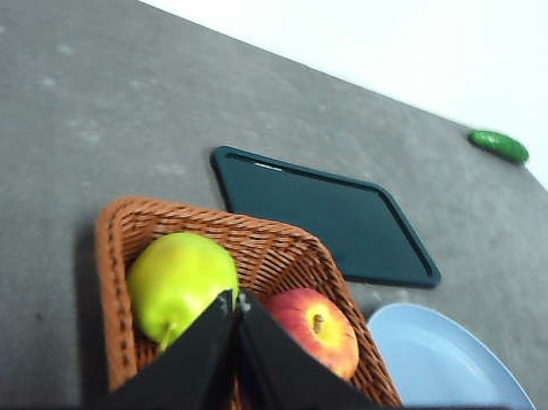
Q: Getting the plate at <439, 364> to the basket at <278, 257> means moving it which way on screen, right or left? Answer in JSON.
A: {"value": "left"}
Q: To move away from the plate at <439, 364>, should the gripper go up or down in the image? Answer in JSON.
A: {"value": "up"}
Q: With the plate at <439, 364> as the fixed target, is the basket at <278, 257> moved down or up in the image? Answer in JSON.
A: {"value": "down"}
